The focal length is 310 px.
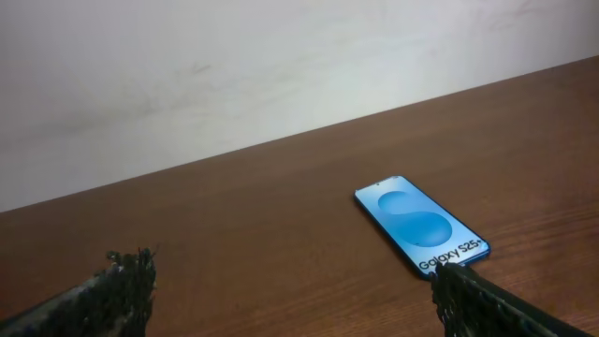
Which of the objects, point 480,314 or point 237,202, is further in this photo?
point 237,202

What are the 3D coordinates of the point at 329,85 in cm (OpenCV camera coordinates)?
(5.9, -16.7, 60.9)

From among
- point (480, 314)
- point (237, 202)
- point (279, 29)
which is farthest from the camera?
point (279, 29)

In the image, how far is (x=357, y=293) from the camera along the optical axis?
28.6cm

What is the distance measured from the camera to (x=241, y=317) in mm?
289

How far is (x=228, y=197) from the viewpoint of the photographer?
1.574 feet

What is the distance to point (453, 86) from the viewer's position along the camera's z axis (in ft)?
2.164

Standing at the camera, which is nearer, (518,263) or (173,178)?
(518,263)

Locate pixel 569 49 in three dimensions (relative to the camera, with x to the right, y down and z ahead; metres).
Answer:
(0.601, -0.268, 0.671)

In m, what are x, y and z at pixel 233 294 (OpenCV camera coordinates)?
(-0.070, 0.130, 0.315)

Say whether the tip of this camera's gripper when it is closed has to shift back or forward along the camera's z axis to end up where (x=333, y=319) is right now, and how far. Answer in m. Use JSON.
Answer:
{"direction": "forward", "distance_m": 0.173}

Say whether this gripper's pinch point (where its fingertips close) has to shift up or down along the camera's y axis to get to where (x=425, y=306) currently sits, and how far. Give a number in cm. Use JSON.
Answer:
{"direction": "down", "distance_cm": 8.6}

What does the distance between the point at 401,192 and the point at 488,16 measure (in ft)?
1.540

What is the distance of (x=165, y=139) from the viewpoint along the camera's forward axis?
596mm

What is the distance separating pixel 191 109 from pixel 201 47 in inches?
4.60

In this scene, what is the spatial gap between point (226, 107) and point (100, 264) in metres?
0.335

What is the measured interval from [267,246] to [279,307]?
0.088 m

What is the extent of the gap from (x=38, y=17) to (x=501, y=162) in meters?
0.729

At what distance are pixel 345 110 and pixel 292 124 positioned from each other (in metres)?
0.116

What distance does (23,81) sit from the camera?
508 millimetres

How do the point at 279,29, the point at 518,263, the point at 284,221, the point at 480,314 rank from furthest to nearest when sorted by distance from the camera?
the point at 279,29
the point at 284,221
the point at 518,263
the point at 480,314

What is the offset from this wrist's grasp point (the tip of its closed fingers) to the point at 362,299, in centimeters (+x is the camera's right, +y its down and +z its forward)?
(5.9, 8.7, 18.5)

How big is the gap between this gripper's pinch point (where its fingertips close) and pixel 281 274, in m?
0.244

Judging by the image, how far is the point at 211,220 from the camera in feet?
1.433

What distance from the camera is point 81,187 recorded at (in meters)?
0.607

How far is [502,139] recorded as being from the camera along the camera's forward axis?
0.467m
